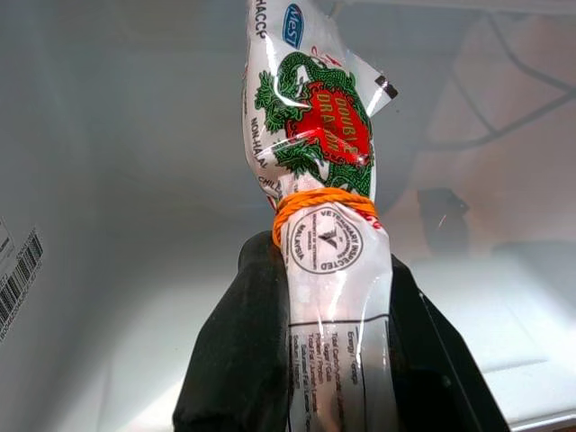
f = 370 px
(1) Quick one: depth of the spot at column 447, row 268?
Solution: 288 millimeters
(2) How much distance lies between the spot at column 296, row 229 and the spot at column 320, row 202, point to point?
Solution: 8 millimeters
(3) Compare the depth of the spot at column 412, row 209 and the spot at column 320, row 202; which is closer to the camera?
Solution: the spot at column 320, row 202
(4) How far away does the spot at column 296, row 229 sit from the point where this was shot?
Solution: 73 millimeters
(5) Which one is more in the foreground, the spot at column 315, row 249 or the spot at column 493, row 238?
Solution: the spot at column 315, row 249
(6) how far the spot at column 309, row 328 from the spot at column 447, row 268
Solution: 255 millimeters
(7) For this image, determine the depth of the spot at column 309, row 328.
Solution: 64 millimeters
